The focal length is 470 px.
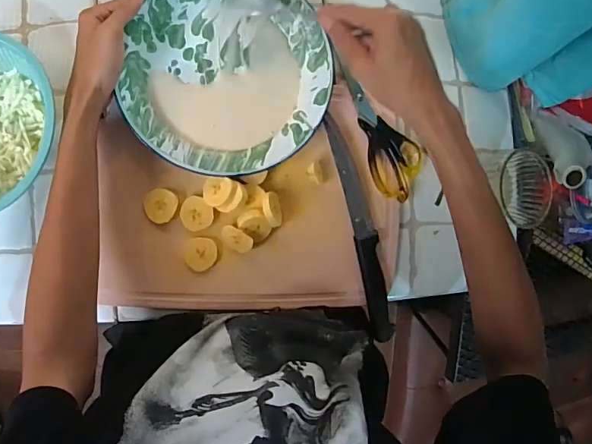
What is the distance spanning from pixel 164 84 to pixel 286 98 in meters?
0.12

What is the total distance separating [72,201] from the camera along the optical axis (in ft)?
1.18

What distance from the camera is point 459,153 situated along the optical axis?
36.6cm

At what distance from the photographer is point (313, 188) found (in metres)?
0.49

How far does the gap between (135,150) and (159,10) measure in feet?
0.48

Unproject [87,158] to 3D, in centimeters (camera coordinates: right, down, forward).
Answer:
(-18.2, -5.8, 37.9)

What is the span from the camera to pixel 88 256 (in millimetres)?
374

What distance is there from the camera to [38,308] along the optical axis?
1.096 ft

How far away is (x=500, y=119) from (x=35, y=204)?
559mm

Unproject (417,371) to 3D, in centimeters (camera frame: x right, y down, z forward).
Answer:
(32.9, 36.6, 112.6)

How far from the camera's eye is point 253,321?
0.41m

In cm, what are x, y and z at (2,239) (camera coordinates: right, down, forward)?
(-30.4, 1.6, 41.7)

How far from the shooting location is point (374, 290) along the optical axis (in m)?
0.50

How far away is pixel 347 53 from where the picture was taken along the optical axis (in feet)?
1.25

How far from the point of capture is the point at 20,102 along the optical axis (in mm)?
394
